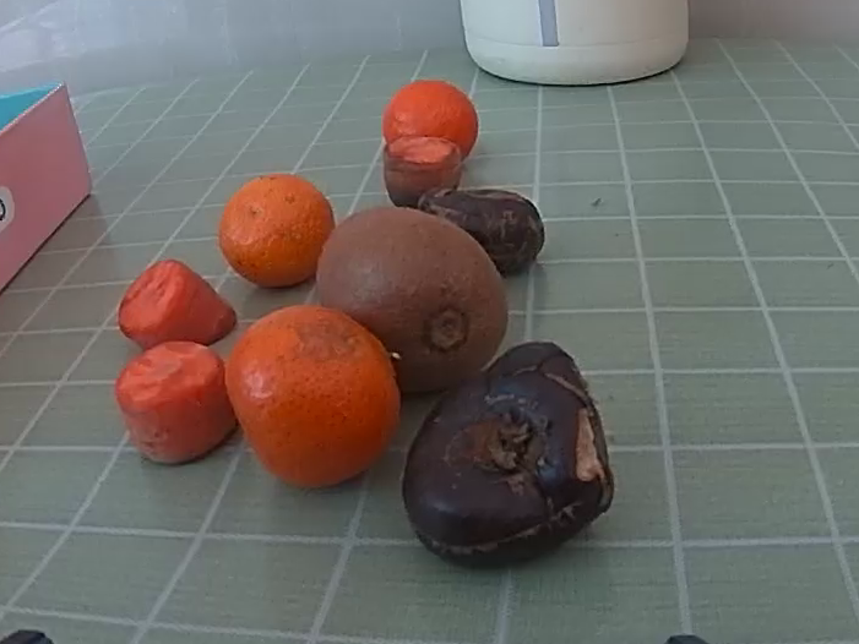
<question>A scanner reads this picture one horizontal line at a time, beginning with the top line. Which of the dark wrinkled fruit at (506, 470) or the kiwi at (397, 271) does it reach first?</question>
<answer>the kiwi</answer>
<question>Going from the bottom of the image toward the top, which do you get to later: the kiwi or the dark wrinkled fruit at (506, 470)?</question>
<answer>the kiwi</answer>
